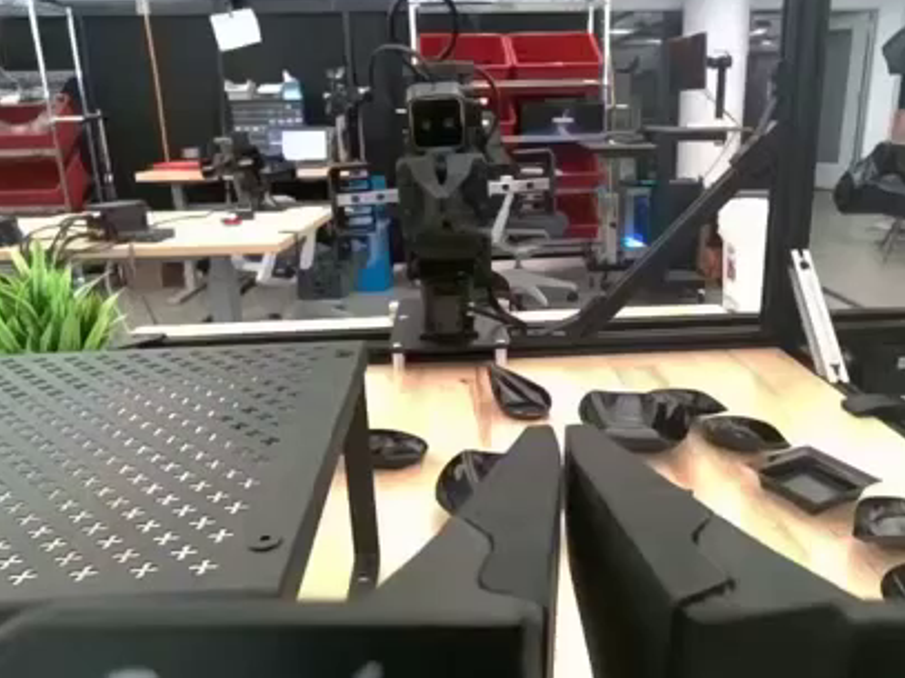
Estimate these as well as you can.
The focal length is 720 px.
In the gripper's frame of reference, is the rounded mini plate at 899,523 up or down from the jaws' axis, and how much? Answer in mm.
down: 196 millimeters
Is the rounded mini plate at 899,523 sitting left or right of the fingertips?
right
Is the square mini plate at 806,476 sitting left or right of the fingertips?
right
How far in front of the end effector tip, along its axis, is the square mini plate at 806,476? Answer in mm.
340 millimeters
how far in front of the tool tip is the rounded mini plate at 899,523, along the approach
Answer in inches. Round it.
11 inches
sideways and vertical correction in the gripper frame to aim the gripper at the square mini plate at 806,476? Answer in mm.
right: 203 millimeters / down: 205 millimeters
